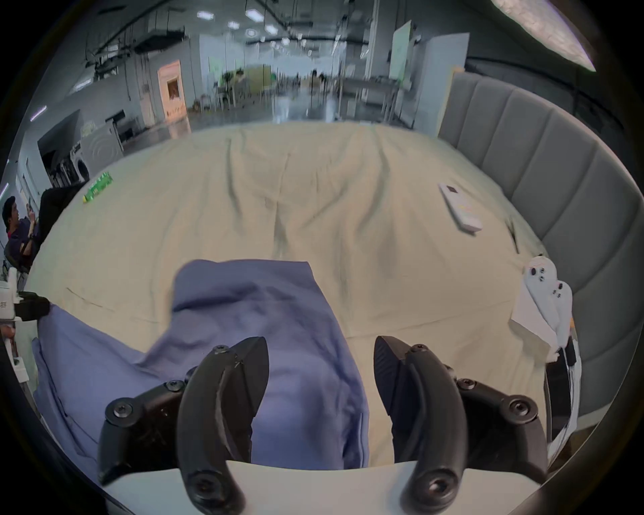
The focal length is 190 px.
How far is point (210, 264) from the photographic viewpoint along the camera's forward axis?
0.613ft

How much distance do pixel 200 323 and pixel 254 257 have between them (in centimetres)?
9.4

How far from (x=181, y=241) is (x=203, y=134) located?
2.030 feet

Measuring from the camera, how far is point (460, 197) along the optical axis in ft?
1.032

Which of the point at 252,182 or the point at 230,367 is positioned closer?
the point at 230,367

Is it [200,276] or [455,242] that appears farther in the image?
[455,242]

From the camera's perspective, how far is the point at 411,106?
2358 mm

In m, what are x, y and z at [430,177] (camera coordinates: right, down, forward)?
(0.245, -0.182, 0.361)

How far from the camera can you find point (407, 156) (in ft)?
1.397

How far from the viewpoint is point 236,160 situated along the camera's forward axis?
36.1 cm

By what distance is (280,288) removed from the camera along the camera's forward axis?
17.4cm

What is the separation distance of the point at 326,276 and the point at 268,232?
3.74 inches

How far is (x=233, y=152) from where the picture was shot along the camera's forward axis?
394 millimetres

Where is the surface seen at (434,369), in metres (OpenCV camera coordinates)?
(0.047, 0.047, 0.062)

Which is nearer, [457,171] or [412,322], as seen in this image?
[412,322]

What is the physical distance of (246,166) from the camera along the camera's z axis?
0.341 meters

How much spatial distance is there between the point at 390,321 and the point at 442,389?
4.83 inches

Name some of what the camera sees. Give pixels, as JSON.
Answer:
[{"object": "grey padded headboard", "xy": [540, 209]}]
